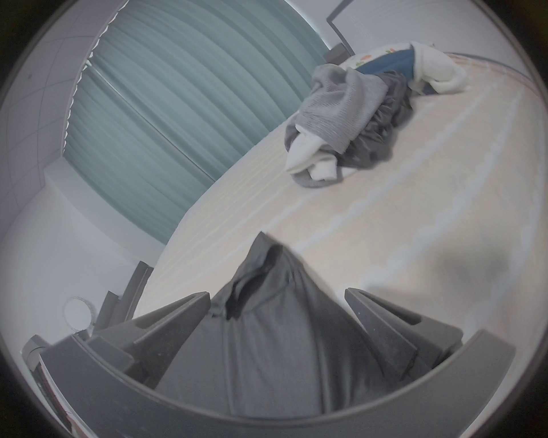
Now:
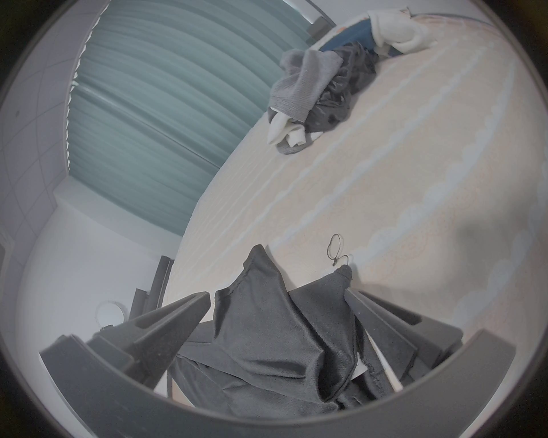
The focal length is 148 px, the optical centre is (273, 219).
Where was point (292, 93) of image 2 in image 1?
[337, 114]
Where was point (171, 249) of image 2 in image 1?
[151, 256]
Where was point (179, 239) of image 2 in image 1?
[161, 247]
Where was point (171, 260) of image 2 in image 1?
[150, 267]
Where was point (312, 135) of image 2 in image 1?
[343, 170]
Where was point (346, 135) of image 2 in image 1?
[392, 181]
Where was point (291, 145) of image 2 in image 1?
[315, 179]
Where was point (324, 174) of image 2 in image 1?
[367, 230]
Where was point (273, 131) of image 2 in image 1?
[296, 157]
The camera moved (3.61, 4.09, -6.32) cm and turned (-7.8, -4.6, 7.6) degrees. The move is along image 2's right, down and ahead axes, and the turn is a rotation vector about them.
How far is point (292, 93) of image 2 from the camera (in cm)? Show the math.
Match in image 1: (337, 114)
Lens distortion: too large to triangulate
Depth by eye ~ 17.7 cm
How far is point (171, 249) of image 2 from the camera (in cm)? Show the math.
Match in image 1: (151, 256)
Lens distortion: too large to triangulate
Depth by eye ~ 215.2 cm
